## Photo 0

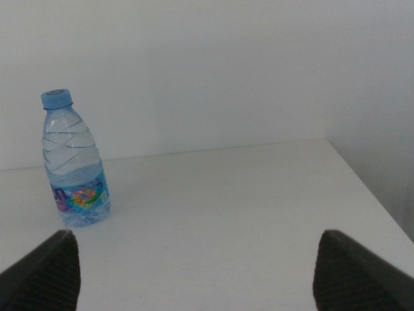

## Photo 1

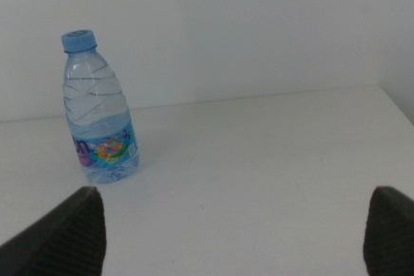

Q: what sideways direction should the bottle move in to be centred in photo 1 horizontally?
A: Right
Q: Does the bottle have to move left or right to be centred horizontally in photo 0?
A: Right
